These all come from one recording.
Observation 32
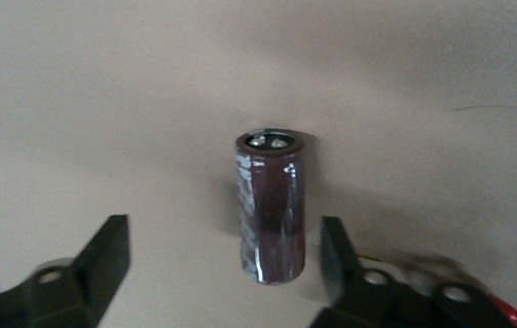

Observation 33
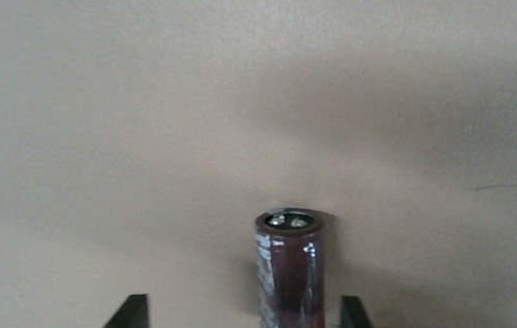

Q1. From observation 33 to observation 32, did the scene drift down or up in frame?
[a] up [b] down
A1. [a] up

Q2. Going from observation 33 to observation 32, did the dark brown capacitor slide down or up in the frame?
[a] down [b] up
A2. [b] up

